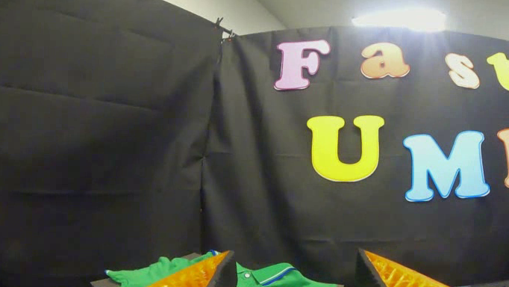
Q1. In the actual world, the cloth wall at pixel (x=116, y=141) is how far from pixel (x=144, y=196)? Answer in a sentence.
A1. From the cloth wall at pixel (x=116, y=141) to pixel (x=144, y=196) it is 26.0 cm.

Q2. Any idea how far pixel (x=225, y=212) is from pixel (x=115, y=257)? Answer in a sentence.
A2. In the real scene, pixel (x=225, y=212) and pixel (x=115, y=257) are separated by 53.1 cm, point to point.

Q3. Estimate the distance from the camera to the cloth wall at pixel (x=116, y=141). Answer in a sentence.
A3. Looking through the camera, the cloth wall at pixel (x=116, y=141) is about 81.0 cm away.

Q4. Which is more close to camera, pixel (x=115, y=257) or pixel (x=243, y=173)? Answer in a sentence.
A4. Out of pixel (x=115, y=257) and pixel (x=243, y=173), closest to the camera is pixel (x=115, y=257).

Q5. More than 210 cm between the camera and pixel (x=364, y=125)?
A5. No

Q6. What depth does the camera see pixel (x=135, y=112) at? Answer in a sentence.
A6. The camera's distance to pixel (x=135, y=112) comes out to 88.8 cm.

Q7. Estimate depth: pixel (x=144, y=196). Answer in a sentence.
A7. As far as I can tell, pixel (x=144, y=196) is 86.3 cm from the camera.

